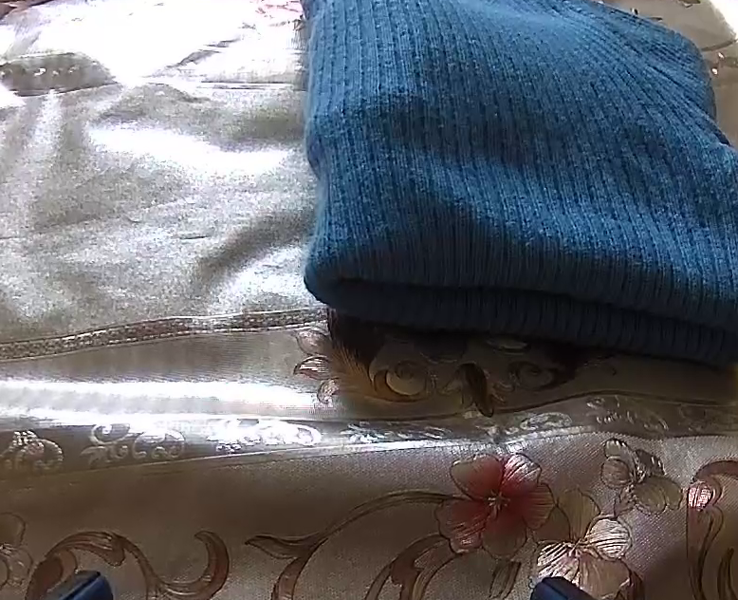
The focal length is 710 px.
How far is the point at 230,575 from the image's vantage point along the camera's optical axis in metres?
0.17

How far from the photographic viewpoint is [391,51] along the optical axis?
0.25 metres

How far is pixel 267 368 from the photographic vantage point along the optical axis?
214 millimetres

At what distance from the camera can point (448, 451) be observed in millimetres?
182

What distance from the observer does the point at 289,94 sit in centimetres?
30.8

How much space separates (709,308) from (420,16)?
153 mm

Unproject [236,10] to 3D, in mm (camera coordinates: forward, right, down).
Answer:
(360, -69, -160)

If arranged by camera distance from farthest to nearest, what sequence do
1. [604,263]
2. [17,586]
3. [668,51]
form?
[668,51]
[604,263]
[17,586]

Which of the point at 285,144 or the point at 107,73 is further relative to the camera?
the point at 107,73

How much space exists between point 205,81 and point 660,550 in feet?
0.88

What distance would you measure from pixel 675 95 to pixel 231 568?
0.816ft

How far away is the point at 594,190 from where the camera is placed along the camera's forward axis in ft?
0.77

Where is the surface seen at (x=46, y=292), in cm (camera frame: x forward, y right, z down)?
(23.0, -11.2, -0.5)

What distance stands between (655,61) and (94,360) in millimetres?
262

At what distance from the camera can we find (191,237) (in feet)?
0.81

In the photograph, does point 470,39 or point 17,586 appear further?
point 470,39

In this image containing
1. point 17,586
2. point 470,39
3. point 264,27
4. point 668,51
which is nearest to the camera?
point 17,586

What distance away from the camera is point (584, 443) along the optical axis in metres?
0.18

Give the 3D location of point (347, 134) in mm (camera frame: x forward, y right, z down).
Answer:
(228, -6, -55)

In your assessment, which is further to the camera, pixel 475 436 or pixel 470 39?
pixel 470 39

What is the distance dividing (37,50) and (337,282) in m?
0.24

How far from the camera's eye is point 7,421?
0.605ft

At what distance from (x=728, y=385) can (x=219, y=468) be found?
17.4 centimetres
